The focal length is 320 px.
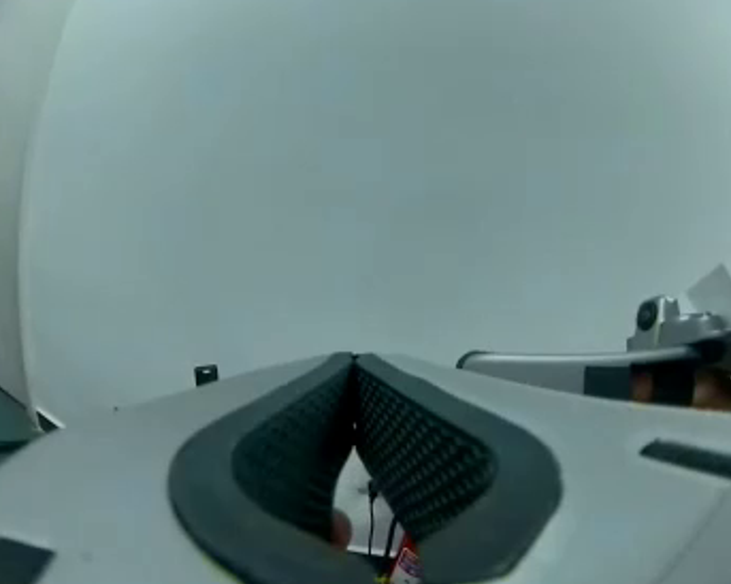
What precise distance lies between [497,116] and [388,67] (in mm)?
254

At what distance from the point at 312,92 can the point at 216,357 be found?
66.2 centimetres

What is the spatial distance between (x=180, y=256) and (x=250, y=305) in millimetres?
210

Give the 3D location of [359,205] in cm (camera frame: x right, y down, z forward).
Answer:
(-1.3, -17.6, 64.3)

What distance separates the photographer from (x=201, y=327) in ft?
2.453

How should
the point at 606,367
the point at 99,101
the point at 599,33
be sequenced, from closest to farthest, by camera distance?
1. the point at 606,367
2. the point at 599,33
3. the point at 99,101

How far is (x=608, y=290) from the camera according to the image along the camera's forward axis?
0.655 meters

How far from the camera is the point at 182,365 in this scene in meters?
0.782

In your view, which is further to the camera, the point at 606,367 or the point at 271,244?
the point at 271,244

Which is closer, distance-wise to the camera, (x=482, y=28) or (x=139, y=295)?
(x=482, y=28)

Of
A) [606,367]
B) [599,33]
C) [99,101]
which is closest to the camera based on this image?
[606,367]

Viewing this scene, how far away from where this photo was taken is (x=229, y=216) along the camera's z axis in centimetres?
67.0

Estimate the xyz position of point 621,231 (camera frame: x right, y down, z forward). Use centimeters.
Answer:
(58.0, -10.6, 61.6)

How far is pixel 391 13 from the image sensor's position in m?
0.518

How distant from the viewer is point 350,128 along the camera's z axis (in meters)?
0.599

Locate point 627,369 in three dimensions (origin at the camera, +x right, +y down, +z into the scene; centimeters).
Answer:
(10.0, 3.6, 10.9)

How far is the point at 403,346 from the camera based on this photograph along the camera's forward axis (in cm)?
71.9

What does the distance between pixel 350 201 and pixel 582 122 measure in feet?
1.789

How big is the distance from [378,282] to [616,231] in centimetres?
55.2

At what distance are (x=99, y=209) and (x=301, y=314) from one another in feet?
2.032

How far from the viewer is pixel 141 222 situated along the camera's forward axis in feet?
2.265

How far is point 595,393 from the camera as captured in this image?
113 mm

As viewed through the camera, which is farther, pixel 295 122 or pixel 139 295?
pixel 139 295
